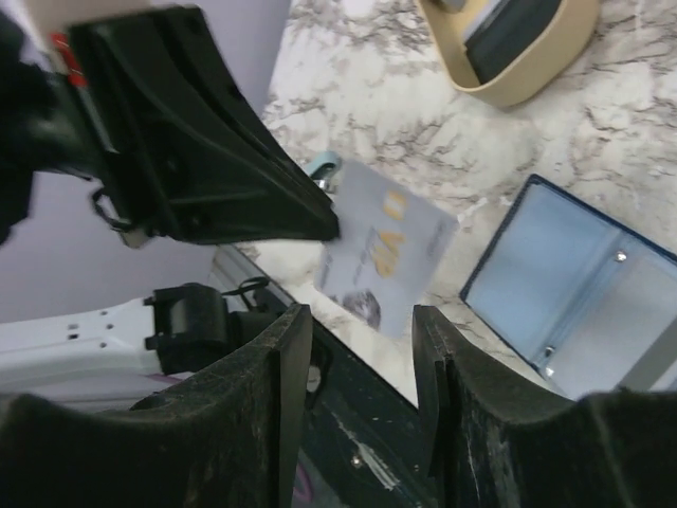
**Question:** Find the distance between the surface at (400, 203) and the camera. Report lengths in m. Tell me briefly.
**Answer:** Maybe 0.188 meters.

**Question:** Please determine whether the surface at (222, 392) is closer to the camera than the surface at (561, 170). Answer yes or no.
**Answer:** yes

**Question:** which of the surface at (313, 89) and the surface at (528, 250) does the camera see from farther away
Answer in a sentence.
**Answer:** The surface at (313, 89) is more distant.

